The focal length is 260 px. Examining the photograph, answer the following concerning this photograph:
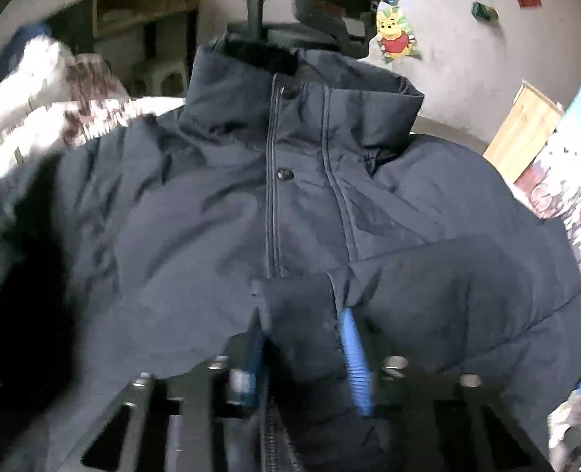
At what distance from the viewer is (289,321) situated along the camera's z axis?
0.387ft

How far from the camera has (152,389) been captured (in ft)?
0.20

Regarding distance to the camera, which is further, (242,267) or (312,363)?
(242,267)

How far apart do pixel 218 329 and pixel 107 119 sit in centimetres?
33.4

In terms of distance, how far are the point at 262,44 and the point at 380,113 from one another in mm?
139

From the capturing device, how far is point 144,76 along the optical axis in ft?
2.99

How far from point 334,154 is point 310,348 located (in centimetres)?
18.3

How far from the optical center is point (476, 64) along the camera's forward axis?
3.907ft

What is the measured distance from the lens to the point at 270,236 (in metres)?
0.16

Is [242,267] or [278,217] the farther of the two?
[278,217]

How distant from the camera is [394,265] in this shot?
0.13 m

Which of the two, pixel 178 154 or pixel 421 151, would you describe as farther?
pixel 421 151

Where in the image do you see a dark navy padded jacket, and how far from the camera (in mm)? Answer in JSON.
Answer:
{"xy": [203, 224], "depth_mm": 165}

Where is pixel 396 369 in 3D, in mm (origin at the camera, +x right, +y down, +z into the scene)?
(35, 44, 71)

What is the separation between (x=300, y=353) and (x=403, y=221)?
0.409 ft

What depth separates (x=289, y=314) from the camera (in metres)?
0.12

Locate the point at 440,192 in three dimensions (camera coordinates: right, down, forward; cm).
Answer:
(13.9, -4.2, 20.8)

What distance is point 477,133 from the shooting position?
1.65 m
